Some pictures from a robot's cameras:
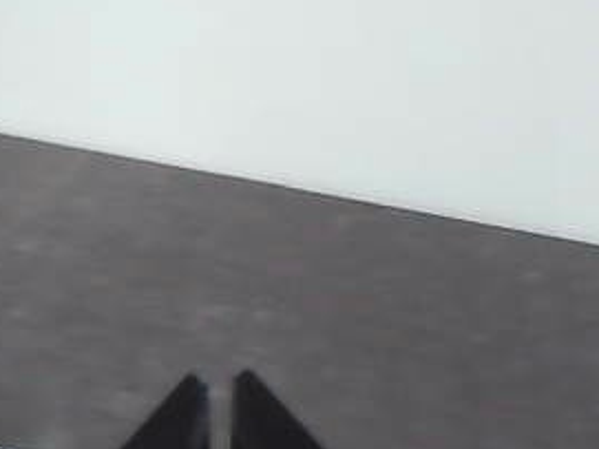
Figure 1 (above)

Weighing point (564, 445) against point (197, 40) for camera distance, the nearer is point (564, 445).
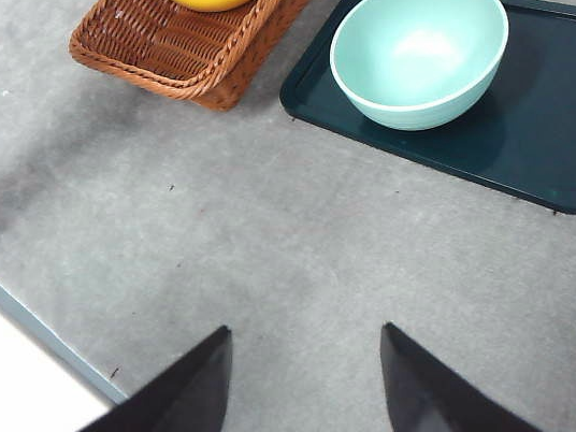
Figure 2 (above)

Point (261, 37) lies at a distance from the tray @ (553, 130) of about 25cm.
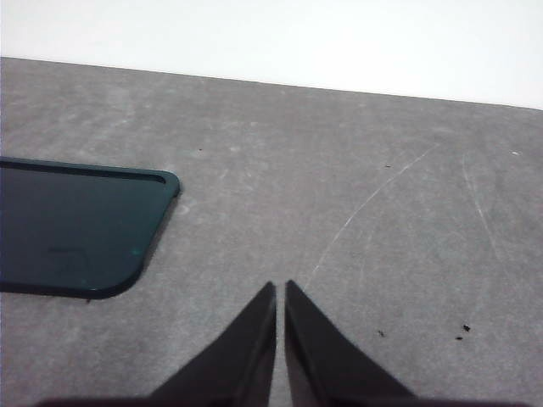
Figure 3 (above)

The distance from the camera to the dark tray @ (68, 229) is 31cm.
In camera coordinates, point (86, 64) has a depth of 68cm.
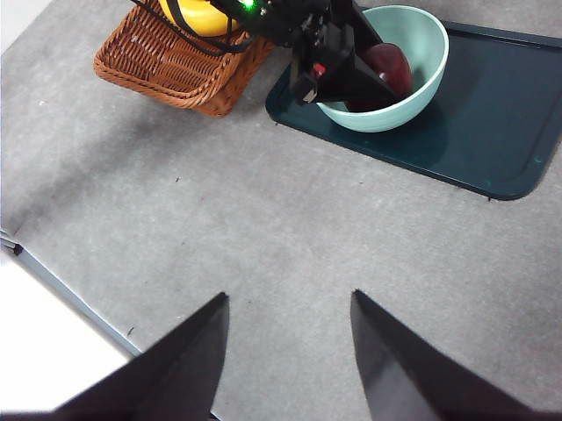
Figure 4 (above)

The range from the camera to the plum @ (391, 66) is 32cm.
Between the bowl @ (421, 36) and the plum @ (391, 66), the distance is 5cm.
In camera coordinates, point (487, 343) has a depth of 27cm.
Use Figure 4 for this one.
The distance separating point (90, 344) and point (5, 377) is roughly 10cm.
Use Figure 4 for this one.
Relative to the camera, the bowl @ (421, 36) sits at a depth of 34cm.
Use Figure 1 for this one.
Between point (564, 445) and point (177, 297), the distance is 23cm.
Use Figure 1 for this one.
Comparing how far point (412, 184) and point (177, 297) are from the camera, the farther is point (412, 184).
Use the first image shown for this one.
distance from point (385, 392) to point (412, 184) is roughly 24cm
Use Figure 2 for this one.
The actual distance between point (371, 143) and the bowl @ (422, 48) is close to 9cm.
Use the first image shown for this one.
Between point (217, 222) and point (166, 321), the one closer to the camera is point (166, 321).
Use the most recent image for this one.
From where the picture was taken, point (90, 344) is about 37cm away.
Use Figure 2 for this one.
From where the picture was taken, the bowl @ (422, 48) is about 38cm away.
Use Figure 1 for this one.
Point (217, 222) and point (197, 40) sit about 14cm from each other.
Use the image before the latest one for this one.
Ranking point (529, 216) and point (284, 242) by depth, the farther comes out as point (529, 216).
